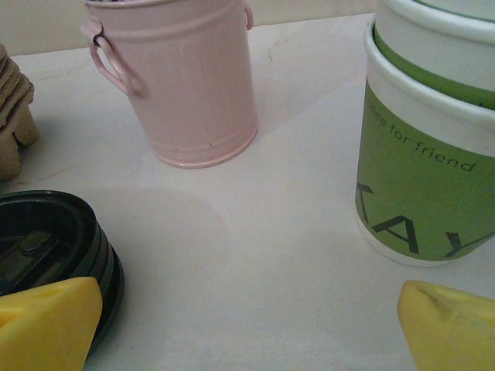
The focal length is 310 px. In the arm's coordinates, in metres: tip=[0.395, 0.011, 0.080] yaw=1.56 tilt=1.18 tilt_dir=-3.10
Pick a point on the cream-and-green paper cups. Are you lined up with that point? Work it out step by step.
Cream-and-green paper cups: at (421, 170)
Going straight down, the gripper lands at: (264, 346)
Offset right in the picture ≈ 0.062 m
Offset up in the picture ≈ 0.039 m
Picture right, in the arm's axes = (cos(yaw), sin(yaw)) = (cos(1.56), sin(1.56)) = (0.011, 1.000)
Picture up, in the arm's axes = (-sin(yaw), cos(yaw)) = (-1.000, 0.011)
Move = offset right × picture right + offset up × picture up = 0.062 × (0.011, 1.000) + 0.039 × (-1.000, 0.011) = (-0.038, 0.062) m
Target = tip + move = (0.395, 0.011) + (-0.038, 0.062) = (0.357, 0.073) m
Length of the move = √((-0.038)² + 0.062²) = 0.073 m
Lined up (within 0.02 m)? 0.073 ≥ 0.02, so no
